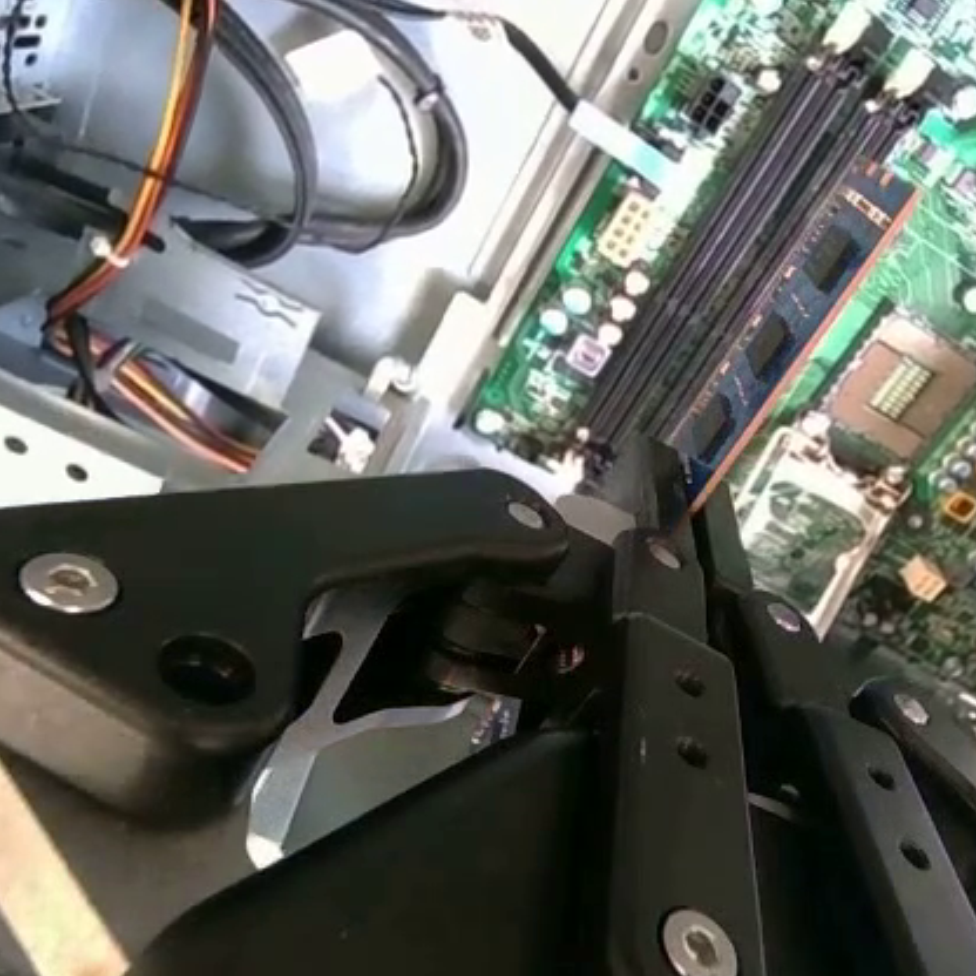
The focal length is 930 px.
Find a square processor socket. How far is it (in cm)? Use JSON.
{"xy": [909, 378], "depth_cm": 30.4}
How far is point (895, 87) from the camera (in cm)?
24.9
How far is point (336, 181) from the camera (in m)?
0.283
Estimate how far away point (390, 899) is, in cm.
6.3
